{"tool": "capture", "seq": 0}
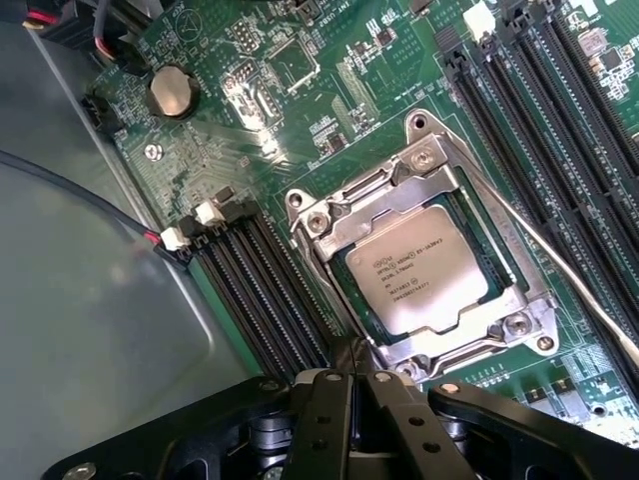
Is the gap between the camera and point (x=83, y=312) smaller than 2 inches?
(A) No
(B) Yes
A
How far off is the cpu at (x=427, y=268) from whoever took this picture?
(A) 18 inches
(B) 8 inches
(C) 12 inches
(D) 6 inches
D
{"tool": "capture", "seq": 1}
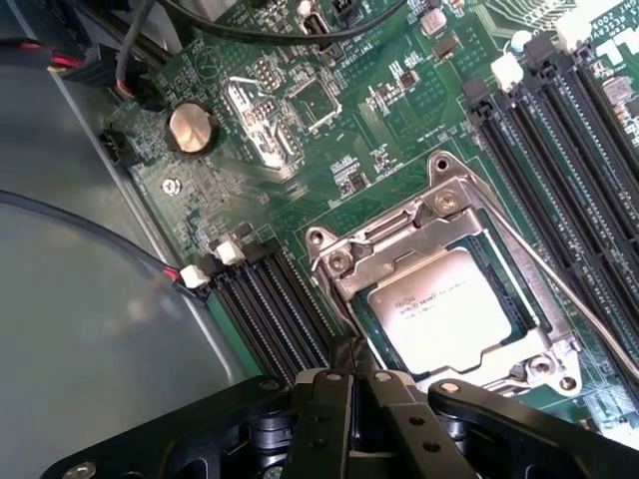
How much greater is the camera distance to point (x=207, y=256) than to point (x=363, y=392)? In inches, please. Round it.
2 inches
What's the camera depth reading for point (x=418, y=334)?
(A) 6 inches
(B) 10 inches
A
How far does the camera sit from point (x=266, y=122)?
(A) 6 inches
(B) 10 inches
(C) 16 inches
A
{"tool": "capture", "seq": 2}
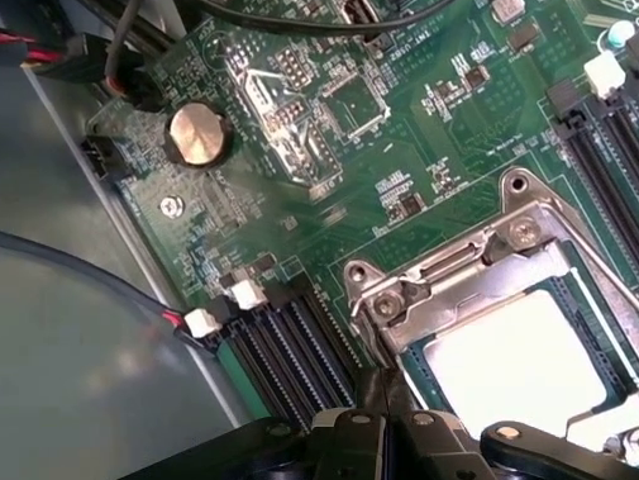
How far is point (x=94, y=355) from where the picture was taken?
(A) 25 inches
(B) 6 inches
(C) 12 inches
B
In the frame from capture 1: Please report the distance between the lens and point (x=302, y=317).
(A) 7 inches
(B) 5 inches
A
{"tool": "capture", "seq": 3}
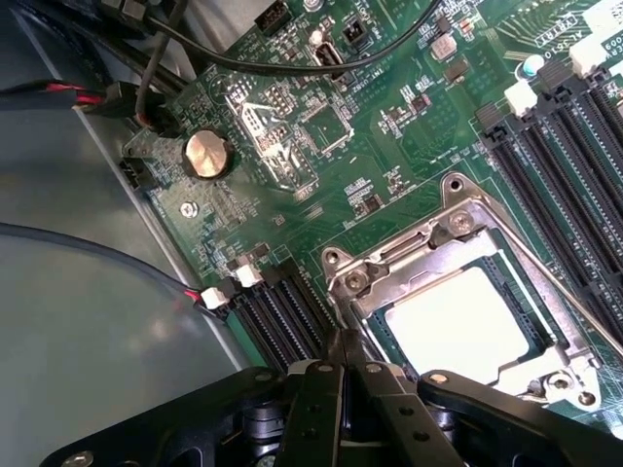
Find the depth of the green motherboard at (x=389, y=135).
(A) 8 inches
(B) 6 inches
B
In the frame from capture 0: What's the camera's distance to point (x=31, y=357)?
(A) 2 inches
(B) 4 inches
B
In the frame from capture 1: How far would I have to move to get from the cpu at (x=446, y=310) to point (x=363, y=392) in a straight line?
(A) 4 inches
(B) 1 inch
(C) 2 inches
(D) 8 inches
C
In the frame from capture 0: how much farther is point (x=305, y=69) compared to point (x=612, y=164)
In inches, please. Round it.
1 inch
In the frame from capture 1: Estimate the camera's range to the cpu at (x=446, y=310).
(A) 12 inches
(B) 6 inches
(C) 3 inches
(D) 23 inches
B
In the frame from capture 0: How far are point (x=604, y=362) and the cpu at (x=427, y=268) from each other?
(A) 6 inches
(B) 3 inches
B
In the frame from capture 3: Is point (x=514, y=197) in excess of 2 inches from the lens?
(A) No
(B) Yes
B
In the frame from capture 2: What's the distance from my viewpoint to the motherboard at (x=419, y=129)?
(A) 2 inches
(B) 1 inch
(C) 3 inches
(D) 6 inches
D
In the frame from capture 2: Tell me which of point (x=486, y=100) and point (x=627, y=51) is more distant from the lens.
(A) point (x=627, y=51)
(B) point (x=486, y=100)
B
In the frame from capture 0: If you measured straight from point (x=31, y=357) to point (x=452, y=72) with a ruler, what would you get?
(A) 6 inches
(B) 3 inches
A
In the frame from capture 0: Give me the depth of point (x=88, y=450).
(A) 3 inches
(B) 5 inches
A
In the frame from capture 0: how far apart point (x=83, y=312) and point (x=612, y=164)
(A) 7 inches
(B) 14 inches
A
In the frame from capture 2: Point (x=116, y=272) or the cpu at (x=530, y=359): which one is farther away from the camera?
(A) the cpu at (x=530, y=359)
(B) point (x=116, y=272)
B
